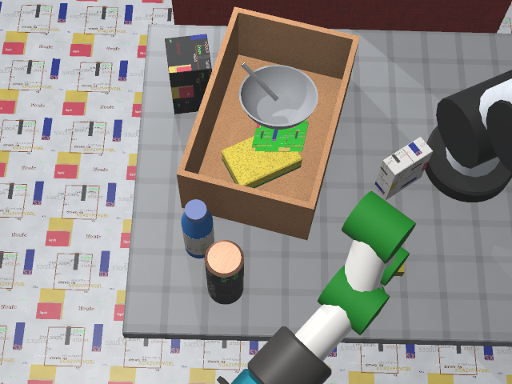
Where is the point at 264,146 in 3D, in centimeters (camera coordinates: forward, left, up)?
(130.2, -1.3, 7.0)

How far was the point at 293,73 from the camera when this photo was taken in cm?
131.4

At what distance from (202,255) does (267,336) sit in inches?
6.07

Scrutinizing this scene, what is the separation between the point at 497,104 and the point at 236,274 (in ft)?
1.34

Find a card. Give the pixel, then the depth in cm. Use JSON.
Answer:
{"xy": [280, 138], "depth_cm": 129.7}

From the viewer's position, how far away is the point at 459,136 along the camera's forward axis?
119.7 cm

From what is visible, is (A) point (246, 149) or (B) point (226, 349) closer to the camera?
(A) point (246, 149)

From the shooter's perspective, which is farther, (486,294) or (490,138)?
(486,294)

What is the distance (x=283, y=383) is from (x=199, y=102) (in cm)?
61.3

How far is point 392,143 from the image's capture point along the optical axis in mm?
1357

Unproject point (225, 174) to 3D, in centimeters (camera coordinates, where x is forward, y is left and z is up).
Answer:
(132.5, 4.8, 2.8)

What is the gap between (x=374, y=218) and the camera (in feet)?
2.79

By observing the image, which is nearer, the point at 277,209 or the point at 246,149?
the point at 277,209

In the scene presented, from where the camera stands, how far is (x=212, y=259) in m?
1.13

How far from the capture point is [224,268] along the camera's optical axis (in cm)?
112.3

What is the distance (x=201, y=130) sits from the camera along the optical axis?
1.25 meters

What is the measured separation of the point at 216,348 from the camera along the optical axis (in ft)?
6.62

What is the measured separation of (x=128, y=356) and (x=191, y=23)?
0.81 m
